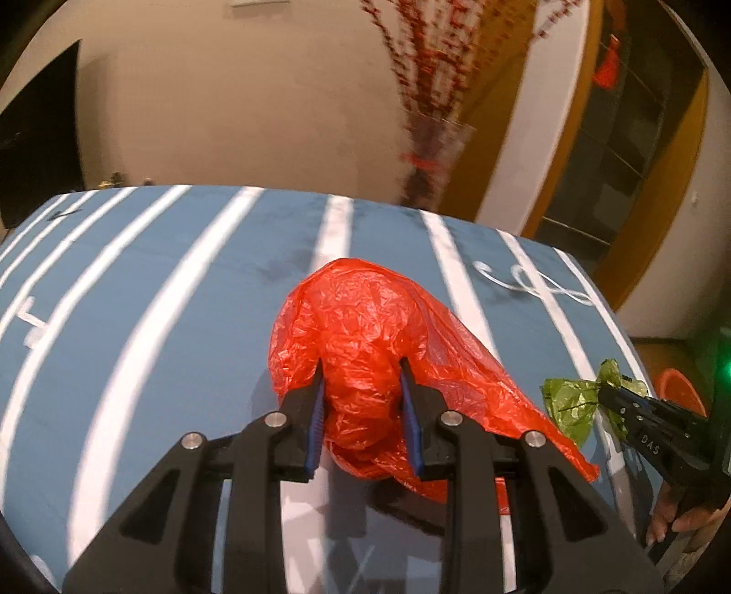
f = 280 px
From the camera, how far is the spot at pixel x=380, y=438? [mm] Just the number.
98

Check whether the distance from the camera to the blue striped desk at x=160, y=292 is below 90 mm. Write 1 for yes and 0 for no.
0

depth check: the spot at pixel x=519, y=335 beyond the spot at pixel x=368, y=64? Write 1 for yes and 0 for no.
0

how about the spot at pixel x=319, y=123, is it farther than 1000 mm from the camera
Write 1 for yes and 0 for no.
0

Estimate how far from the lens the spot at pixel x=543, y=293 is. [mm] Just the number.
303

